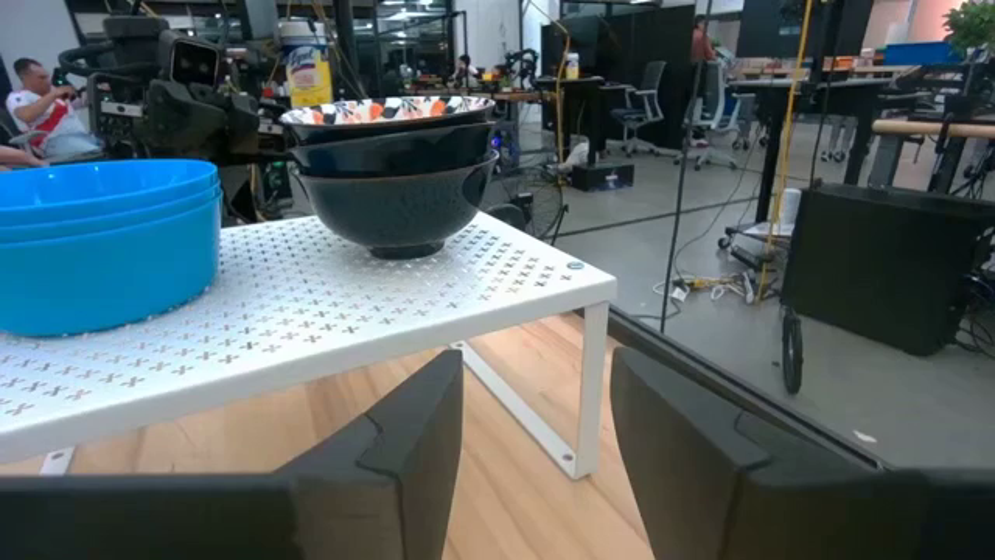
If the hand keeps moving straight where it points, how far until the fingertips are level with the bright blue mini bowl seen at [84, 282]? In centimetres, please. Roughly is fine.
Answer: In the gripper's forward direction, the gap from the tips to the bright blue mini bowl seen at [84, 282] measures 10 centimetres.
How far forward must the end effector still travel before its fingertips draw level with the white perforated board seen at [313, 310]? In centimetres, please. Roughly is fine.
Answer: The approach-axis offset between the TCP and the white perforated board seen at [313, 310] is 13 centimetres.
Where's the bright blue mini bowl seen at [84, 282] relative to the claw, left or right?
Answer: For alignment with the bright blue mini bowl seen at [84, 282], the direction of travel is left.
Q: lateral offset of the white perforated board seen at [313, 310] from the end effector's fingertips. In centimetres, please. Roughly is fine.
Answer: The lateral move that lines the hand up with the white perforated board seen at [313, 310] is 10 centimetres left.
